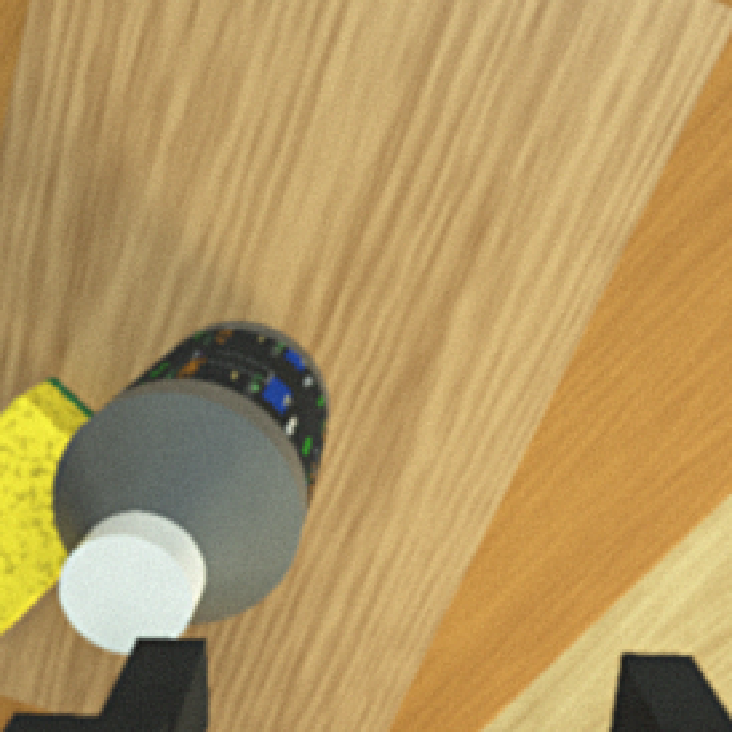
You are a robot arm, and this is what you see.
With 1 inch more along my pointing direction, would I still be short of the bottle? yes
With 12 inches more along my pointing direction, would I still be short of pixel <257, 231>? no
With 12 inches more along my pointing direction, would I still be short of pixel <524, 671>? no
left or right of the jaws: the bottle left
Could you tell me how far to the left or right pixel <524, 671> is from the fingers? A rough figure will do. 2 inches to the right
